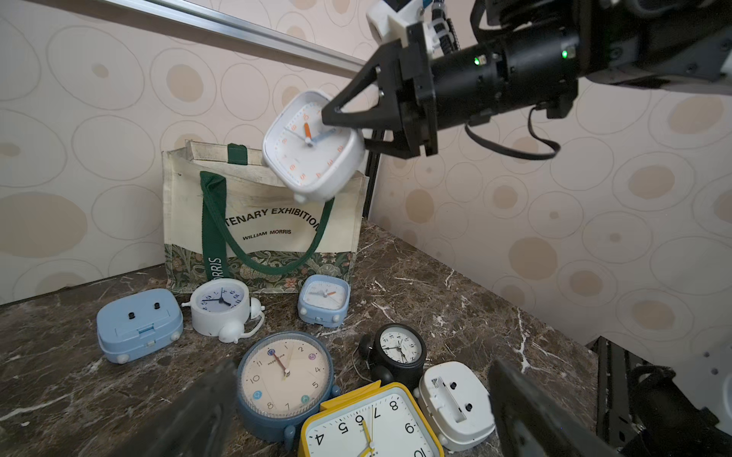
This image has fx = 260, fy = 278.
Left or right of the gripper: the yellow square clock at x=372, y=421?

Right.

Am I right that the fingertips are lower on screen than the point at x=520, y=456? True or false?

False.

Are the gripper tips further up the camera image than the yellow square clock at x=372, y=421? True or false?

True.

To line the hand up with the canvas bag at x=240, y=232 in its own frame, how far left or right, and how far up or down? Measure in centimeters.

Left by 20 centimeters, down by 10 centimeters.

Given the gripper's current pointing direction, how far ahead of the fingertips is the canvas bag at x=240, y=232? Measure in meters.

~0.30 meters.

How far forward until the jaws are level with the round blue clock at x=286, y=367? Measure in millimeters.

~169 millimeters.

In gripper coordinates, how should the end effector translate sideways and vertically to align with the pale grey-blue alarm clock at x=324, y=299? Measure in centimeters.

Left by 7 centimeters, down by 23 centimeters.

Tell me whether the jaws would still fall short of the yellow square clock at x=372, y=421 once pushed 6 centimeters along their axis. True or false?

True.

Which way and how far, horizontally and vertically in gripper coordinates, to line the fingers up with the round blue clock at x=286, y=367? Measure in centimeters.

Left by 10 centimeters, down by 23 centimeters.

